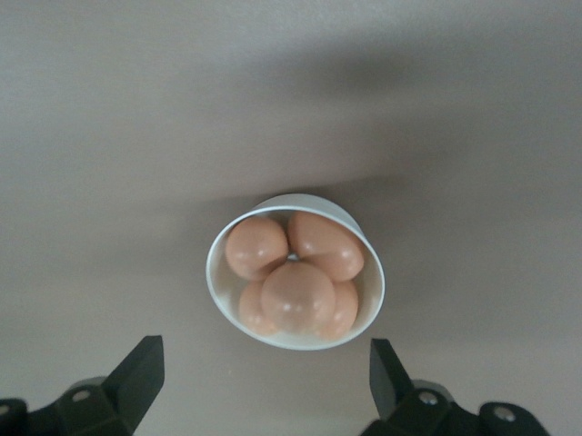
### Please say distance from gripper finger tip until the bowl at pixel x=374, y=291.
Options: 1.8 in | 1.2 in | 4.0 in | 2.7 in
4.0 in

